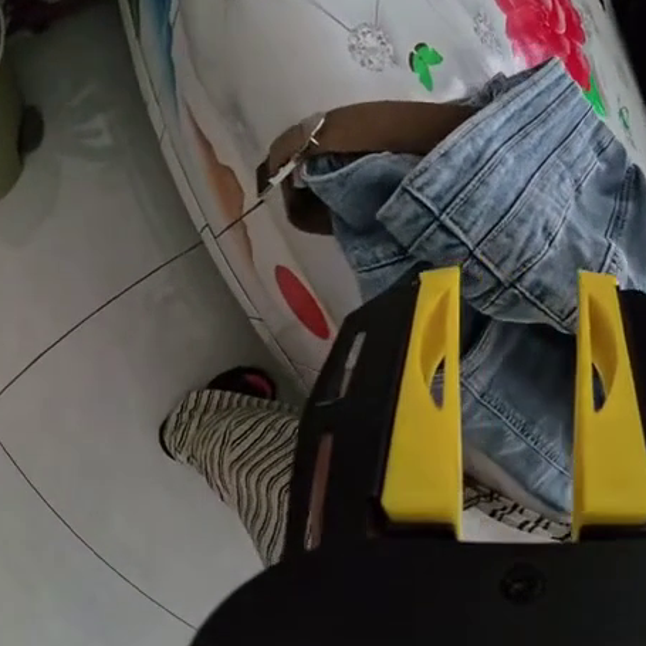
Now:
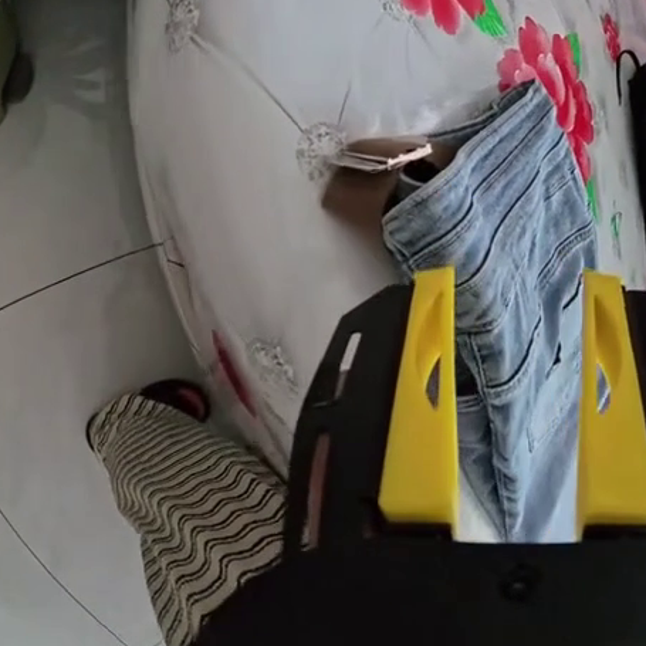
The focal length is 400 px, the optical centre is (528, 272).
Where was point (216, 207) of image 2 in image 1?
[286, 104]
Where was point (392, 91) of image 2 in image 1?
[411, 2]
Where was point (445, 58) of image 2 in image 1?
out of view
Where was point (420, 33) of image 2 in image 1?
out of view
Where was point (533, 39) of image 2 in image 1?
out of view
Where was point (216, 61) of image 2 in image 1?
out of view
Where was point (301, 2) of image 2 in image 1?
out of view
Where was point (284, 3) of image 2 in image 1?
out of view
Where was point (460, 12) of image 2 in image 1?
out of view
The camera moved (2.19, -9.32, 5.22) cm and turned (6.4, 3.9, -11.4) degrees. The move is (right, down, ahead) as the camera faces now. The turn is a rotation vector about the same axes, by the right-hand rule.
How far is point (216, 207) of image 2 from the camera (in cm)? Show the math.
Match in image 1: (286, 104)
Lens distortion: too large to triangulate
Estimated depth ≈ 20.6 cm
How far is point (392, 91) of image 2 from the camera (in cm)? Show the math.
Match in image 1: (411, 2)
Lens distortion: too large to triangulate
Estimated depth ≈ 28.1 cm
